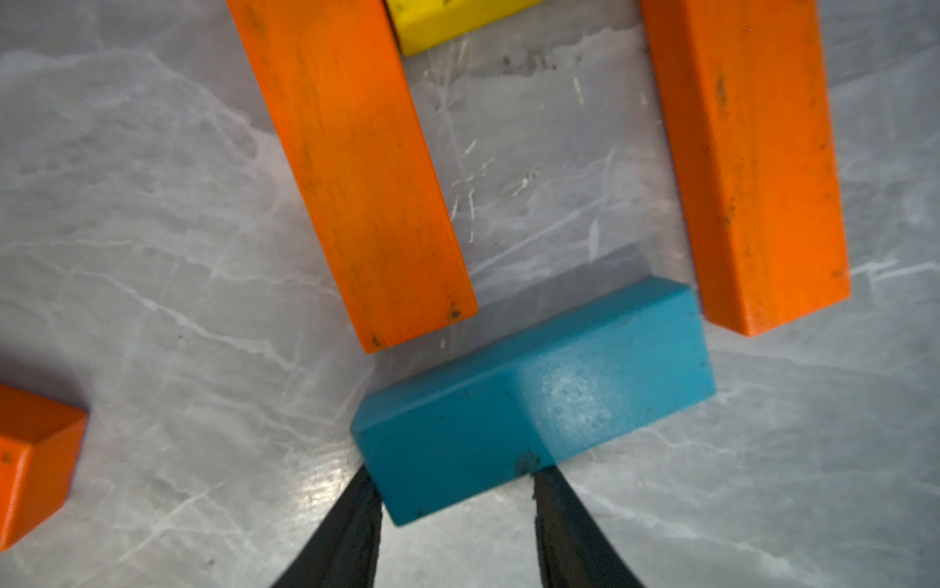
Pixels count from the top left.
camera range to the orange block at (x=736, y=52): 7.4 centimeters
forward gap from the jaw tips along the gripper's pointing direction to the narrow yellow block at (x=429, y=21): 2.4 centimeters
up/down move to align with the blue block at (x=582, y=378) (tool frame): 3.2 centimeters up
offset from gripper axis to the narrow yellow block at (x=429, y=21): 0.7 centimeters to the left, 10.4 centimeters up
